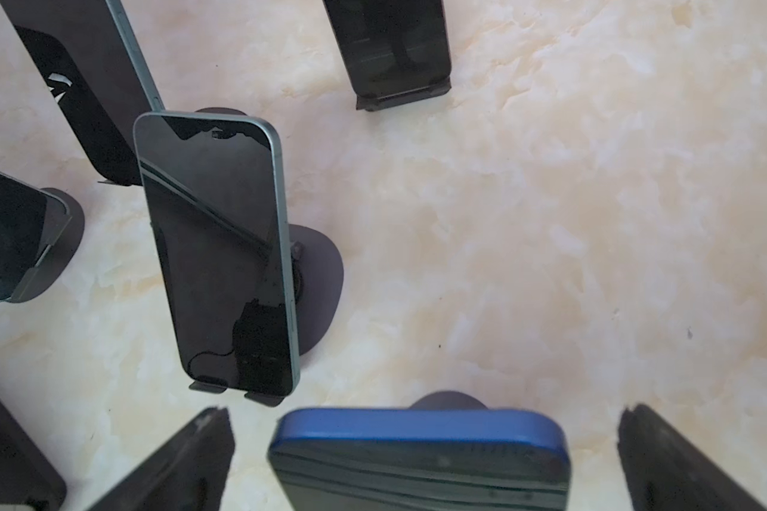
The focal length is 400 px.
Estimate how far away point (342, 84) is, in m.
0.320
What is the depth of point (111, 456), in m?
0.250
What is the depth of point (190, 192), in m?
0.193
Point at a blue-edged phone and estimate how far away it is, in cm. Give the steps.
Pixel: (420, 467)
Edges: (275, 474), (571, 474)
Apparent span = 571 - 275 = 296 px
Physical span ≈ 6.9 cm
Depth = focal length * physical span / apparent span = 400 * 6.9 / 296 = 9.3 cm
